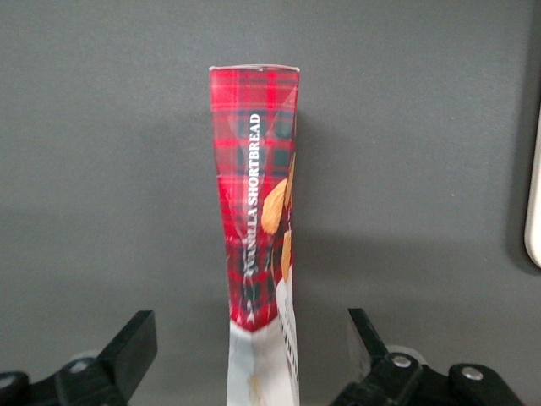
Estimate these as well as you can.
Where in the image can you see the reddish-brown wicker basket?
I can't see the reddish-brown wicker basket here.
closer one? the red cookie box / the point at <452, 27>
The red cookie box.
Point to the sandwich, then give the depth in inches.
I can't find the sandwich in this picture.
